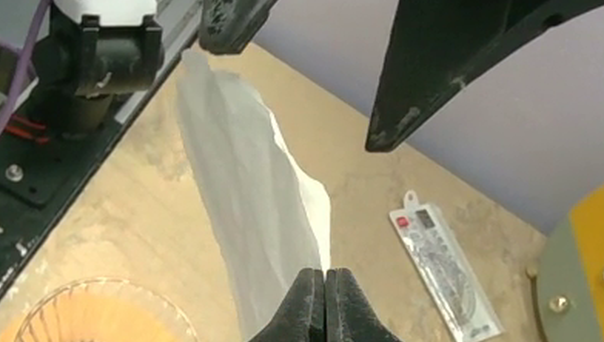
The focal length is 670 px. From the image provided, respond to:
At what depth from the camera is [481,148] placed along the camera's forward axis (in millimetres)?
878

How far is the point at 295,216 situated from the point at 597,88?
712 mm

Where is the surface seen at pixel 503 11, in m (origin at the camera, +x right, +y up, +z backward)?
(0.073, 0.058, -0.243)

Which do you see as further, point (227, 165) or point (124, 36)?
point (124, 36)

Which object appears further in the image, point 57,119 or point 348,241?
point 348,241

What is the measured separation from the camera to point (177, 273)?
60.4cm

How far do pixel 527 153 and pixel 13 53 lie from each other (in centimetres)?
61.1

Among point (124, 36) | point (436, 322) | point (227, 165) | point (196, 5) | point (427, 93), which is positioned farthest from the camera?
point (196, 5)

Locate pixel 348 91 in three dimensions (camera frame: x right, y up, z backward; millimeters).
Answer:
(62, 102, -877)

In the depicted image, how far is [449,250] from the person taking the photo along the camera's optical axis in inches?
30.90

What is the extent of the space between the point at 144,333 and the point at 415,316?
14.74 inches

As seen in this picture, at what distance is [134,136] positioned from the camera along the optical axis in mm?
670

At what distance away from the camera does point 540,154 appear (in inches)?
33.81

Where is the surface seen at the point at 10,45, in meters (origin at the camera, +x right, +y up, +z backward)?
(-0.274, 0.117, -0.648)

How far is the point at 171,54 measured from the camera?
29.45 inches

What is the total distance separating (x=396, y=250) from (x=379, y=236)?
0.025m

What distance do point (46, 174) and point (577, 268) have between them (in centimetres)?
56.0

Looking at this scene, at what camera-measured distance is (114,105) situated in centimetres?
66.7

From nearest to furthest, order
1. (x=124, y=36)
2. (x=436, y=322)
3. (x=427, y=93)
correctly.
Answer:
(x=427, y=93) < (x=124, y=36) < (x=436, y=322)

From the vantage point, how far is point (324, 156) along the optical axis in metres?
0.781

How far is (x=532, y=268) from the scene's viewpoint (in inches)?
33.19

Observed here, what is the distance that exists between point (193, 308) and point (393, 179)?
1.067ft

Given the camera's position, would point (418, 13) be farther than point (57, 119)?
No
